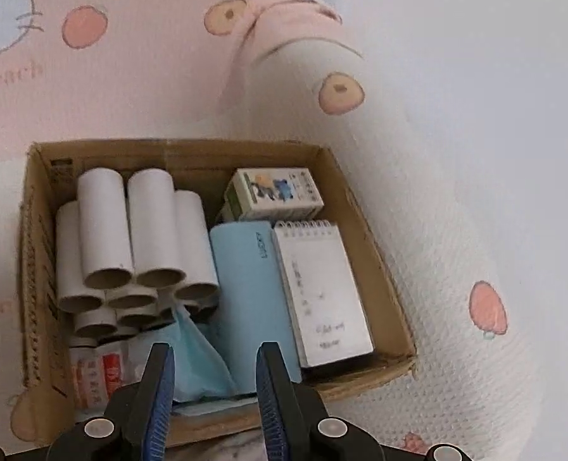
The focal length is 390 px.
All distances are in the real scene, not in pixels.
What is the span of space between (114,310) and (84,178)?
11.3cm

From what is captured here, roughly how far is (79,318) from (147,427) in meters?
0.256

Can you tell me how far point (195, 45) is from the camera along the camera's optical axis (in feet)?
1.616

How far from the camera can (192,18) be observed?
1.523ft

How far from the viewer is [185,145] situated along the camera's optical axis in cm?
32.2

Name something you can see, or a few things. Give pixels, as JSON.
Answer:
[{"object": "blue face mask", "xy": [198, 356]}, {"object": "light blue case", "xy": [248, 293]}, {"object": "brown cardboard box", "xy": [387, 331]}, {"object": "red-and-white packet", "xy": [100, 375]}, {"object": "white spiral notepad", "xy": [321, 293]}, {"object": "small printed box", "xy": [273, 195]}]

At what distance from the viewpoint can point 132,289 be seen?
27.5 cm

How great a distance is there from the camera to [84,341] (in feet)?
0.968

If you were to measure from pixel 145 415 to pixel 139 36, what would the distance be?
1.764ft

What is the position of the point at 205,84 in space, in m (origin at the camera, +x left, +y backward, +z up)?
(0.108, -0.533, 0.215)

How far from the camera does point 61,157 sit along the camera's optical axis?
28.1 cm

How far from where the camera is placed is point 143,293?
0.279m

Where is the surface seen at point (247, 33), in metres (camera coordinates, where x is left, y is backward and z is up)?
(0.040, -0.483, 0.270)

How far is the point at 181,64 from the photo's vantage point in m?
0.511
